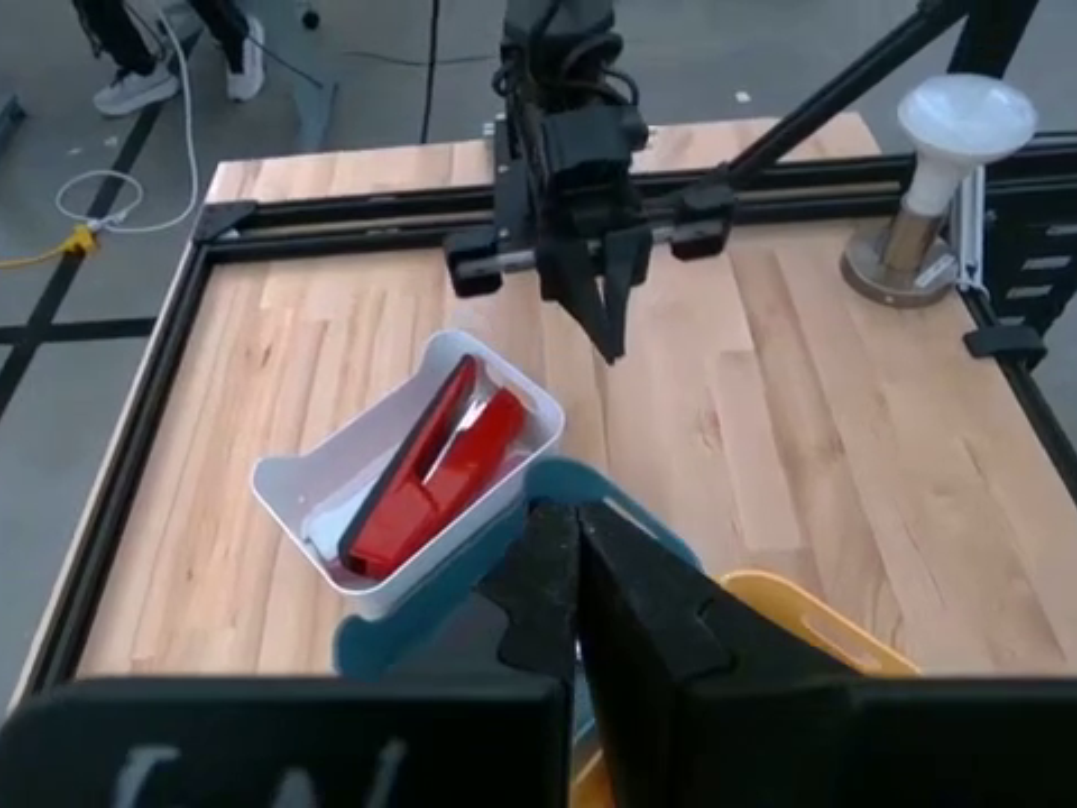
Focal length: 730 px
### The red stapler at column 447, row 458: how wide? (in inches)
about 2.4 in

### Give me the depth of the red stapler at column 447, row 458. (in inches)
about 20.1 in

